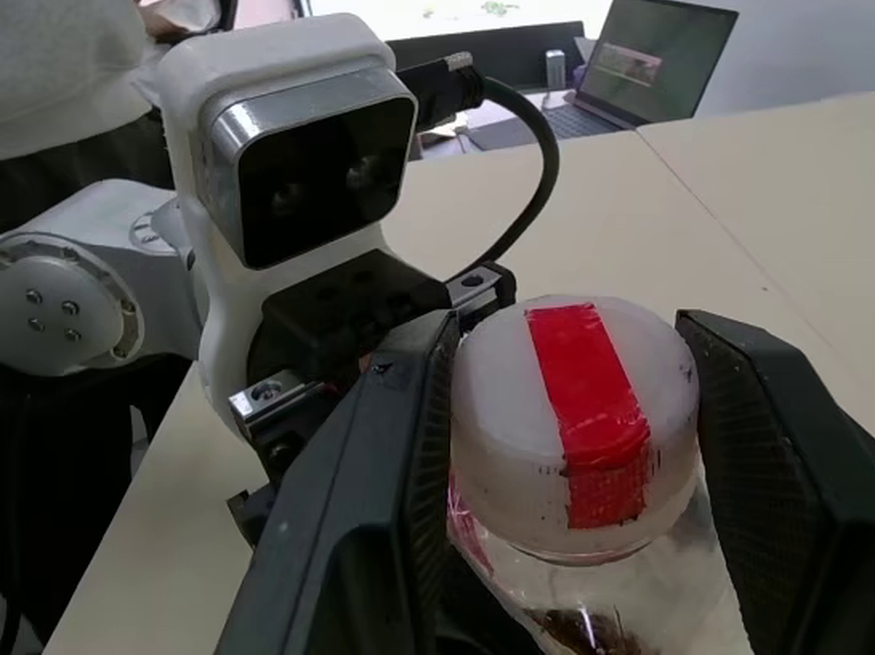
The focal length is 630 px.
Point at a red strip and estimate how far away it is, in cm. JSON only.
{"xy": [603, 423], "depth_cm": 8.2}
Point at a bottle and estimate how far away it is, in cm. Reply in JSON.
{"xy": [582, 518], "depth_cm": 8.3}
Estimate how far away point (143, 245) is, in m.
0.213
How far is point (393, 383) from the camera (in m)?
0.075
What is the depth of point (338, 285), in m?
0.166
